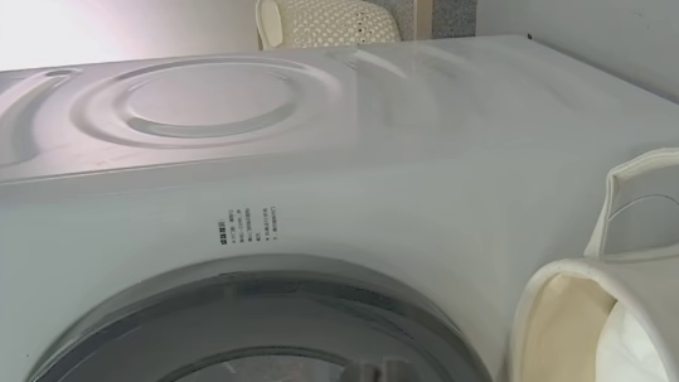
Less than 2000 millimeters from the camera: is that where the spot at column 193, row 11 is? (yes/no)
yes
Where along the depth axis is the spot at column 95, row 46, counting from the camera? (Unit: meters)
Approximately 1.267 meters.
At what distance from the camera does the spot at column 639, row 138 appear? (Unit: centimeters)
I'd estimate 53.1 centimeters.
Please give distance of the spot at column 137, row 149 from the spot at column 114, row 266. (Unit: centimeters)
Around 13.2 centimeters, point to point.
